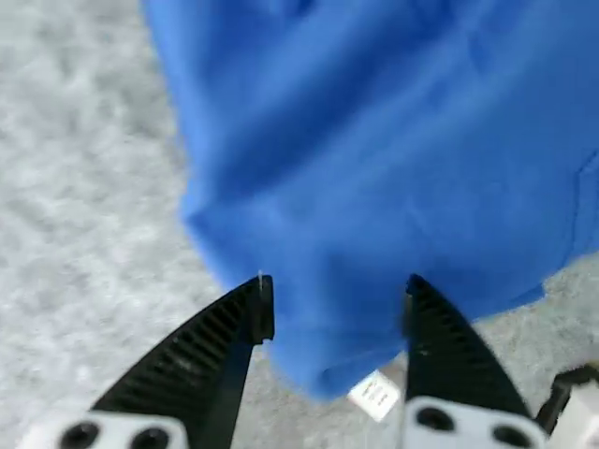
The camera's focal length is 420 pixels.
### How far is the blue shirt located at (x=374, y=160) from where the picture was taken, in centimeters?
13.8 centimeters.

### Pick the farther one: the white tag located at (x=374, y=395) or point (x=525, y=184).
The white tag located at (x=374, y=395).

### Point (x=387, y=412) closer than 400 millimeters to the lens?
Yes.

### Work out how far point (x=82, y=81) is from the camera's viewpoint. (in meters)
0.139 meters.

